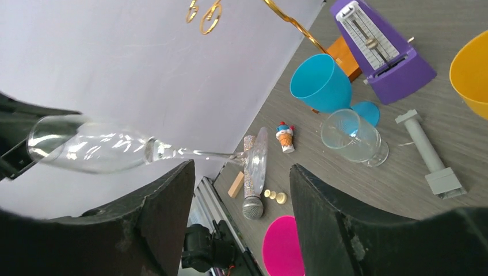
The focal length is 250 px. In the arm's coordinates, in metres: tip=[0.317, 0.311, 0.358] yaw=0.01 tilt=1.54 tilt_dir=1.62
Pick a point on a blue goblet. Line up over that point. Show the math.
Blue goblet: pixel (319, 67)
Where the gripper would land: (430, 252)
Offset right in the picture ≈ -0.017 m
Offset up in the picture ≈ 0.279 m
Picture right, in the arm's axes = (cos(yaw), sin(yaw)) = (cos(0.01), sin(0.01)) = (1.000, 0.010)
Picture up, in the arm's axes = (-sin(yaw), cos(yaw)) = (-0.010, 1.000)
Move = offset right * picture right + offset up * picture up = -0.017 * (1.000, 0.010) + 0.279 * (-0.010, 1.000) = (-0.020, 0.279) m
New position = tip + move = (0.317, 0.311) + (-0.020, 0.279) = (0.297, 0.590) m
Length of the move = sqrt((-0.020)^2 + 0.279^2) = 0.280 m
Lined up before moving (within 0.02 m)? 0.280 >= 0.02, so no
